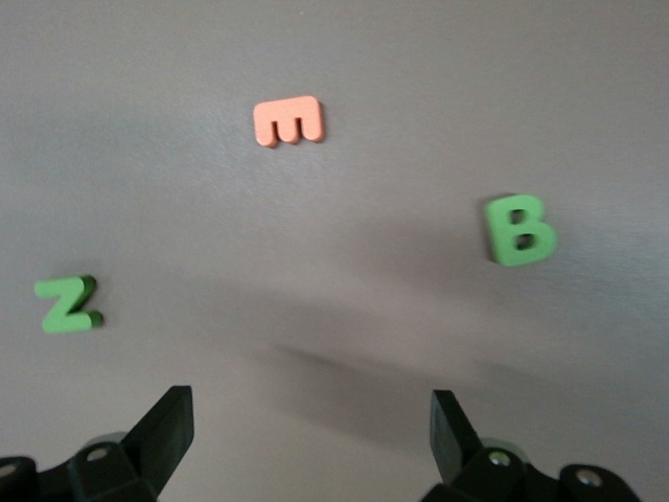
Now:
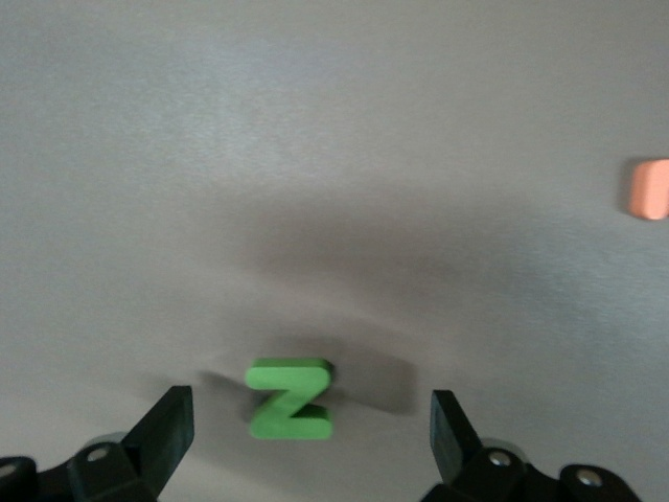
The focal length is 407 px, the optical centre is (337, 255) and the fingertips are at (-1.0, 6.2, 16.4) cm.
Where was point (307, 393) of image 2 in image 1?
[72, 297]
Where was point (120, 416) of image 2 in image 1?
out of view
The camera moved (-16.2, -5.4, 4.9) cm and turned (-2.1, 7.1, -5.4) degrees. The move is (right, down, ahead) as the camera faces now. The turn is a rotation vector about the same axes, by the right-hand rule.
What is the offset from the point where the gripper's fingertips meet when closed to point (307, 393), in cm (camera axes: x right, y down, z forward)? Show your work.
Match in image 1: (72, 297)
Lens distortion: small
Corrected for the turn = (72, 297) rotated by (2.1, -7.1, 5.4) degrees = (-8, 255)
Shift in x = -8 - 307 = -315 px
Pixels from centre = -8 - 337 = -345 px
Depth = (focal length × move right - pixels from centre × move ahead) / shift = (407 × (-16.2) - (-345) × 4.9) / (-315) = (-6593.4 - (-1690.5)) / (-315) = -4902.9 / (-315) = 15.6 cm
Right of the camera = (x - centre x) × depth / focal length = (307 - 337) × 15.6 / 407 = -1.1 cm
Down from the camera = (y - centre y) × depth / focal length = (393 - 255) × 15.6 / 407 = 5.3 cm
Offset = (right, down, depth) - fingertips = (-1.1, 5.3, 15.6) - (-1.0, 6.2, 16.4) = (-0.1, -0.9, -0.8) cm
Would the fingertips close on that exact spot? yes
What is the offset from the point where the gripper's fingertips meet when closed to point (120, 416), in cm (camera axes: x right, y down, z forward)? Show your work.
Match in image 1: out of view, so can't triangulate
Depth by eye ≈ 16.3 cm
Right of the camera = (x - centre x) × depth / focal length = (120 - 337) × 16.3 / 407 = -8.7 cm
Down from the camera = (y - centre y) × depth / focal length = (416 - 255) × 16.3 / 407 = 6.4 cm
Offset = (right, down, depth) - fingertips = (-8.7, 6.4, 16.3) - (-1.0, 6.2, 16.4) = (-7.7, 0.2, -0.1) cm
Would the fingertips close on that exact spot? no
